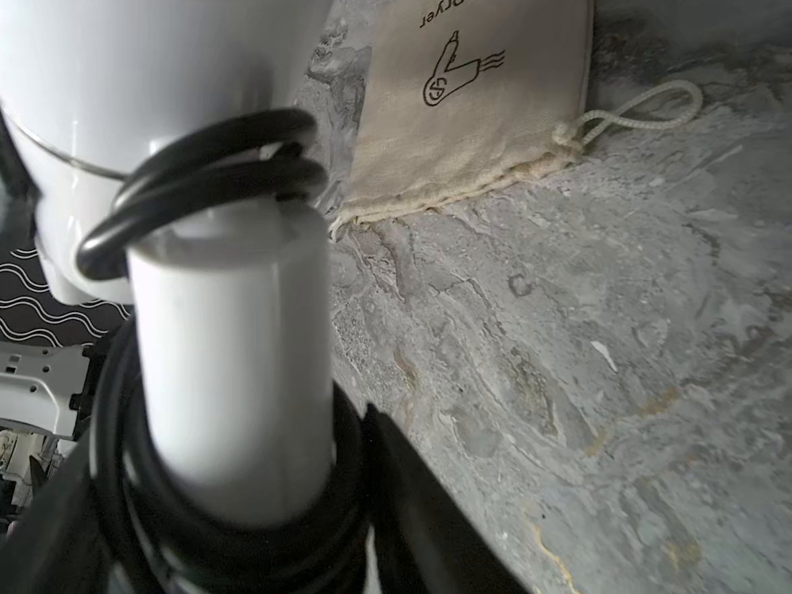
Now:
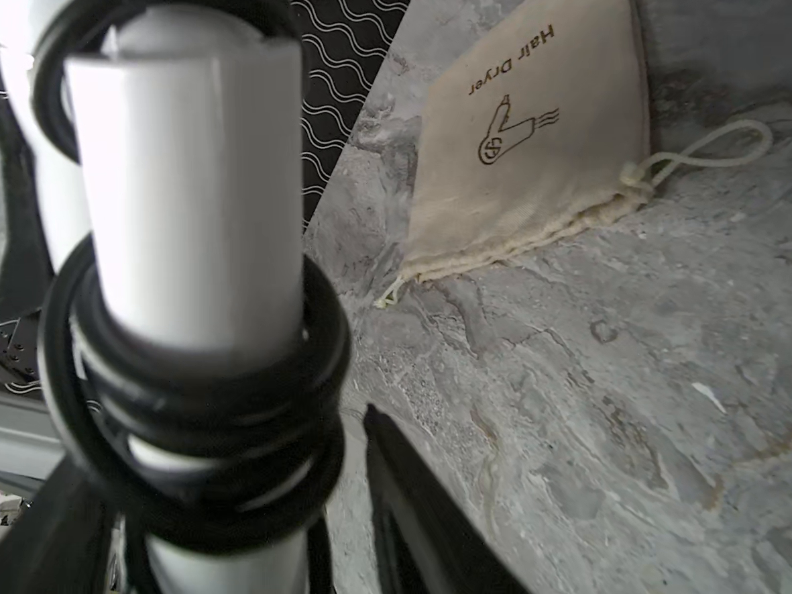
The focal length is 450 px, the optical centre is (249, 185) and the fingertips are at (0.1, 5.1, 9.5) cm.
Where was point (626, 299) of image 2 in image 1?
[544, 255]
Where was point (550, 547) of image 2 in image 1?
[452, 479]
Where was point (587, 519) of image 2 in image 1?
[485, 457]
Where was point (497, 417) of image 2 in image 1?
[417, 359]
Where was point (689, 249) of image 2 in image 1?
[607, 210]
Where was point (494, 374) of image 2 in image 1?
[418, 319]
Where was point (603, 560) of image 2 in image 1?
[494, 493]
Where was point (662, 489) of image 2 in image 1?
[552, 435]
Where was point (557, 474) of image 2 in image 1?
[464, 415]
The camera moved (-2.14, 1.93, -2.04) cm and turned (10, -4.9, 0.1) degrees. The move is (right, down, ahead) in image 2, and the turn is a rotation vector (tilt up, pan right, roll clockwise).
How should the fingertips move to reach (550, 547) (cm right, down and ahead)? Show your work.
Same point in image 1: (452, 479)
Lens distortion: small
Without the rotation = (452, 479) rotated by (-10, 4.9, -0.1) degrees = (537, 626)
Parallax in y = 626 - 547 = 79 px
Pixels from centre = 626 - 185 = 441 px
Depth = (focal length · move down - pixels from centre · move ahead) / parallax = (450 · 1.93 - 441 · (-2.04)) / 79 = (868.5 - (-899.64)) / 79 = 1768.14 / 79 = 22.4 cm
Right of the camera ≈ 15.1 cm
Down from the camera ≈ 16.9 cm
From the fingertips = (right, down, depth) - fingertips = (15.1, 16.9, 22.4) - (0.1, 5.1, 9.5) = (15.0, 11.8, 12.9) cm
Is that point where the fingertips would close? no
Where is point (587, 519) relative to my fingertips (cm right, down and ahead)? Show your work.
Same point in image 1: (485, 457)
Lens distortion: small
Without the rotation = (485, 457) rotated by (-10, 4.9, -0.1) degrees = (576, 598)
Parallax in y = 598 - 519 = 79 px
Pixels from centre = 598 - 185 = 413 px
Depth = (focal length · move down - pixels from centre · move ahead) / parallax = (450 · 1.93 - 413 · (-2.04)) / 79 = (868.5 - (-842.52)) / 79 = 1711.02 / 79 = 21.7 cm
Right of the camera ≈ 16.4 cm
Down from the camera ≈ 15.1 cm
From the fingertips = (right, down, depth) - fingertips = (16.4, 15.1, 21.7) - (0.1, 5.1, 9.5) = (16.3, 10.0, 12.2) cm
Is that point where the fingertips would close? no
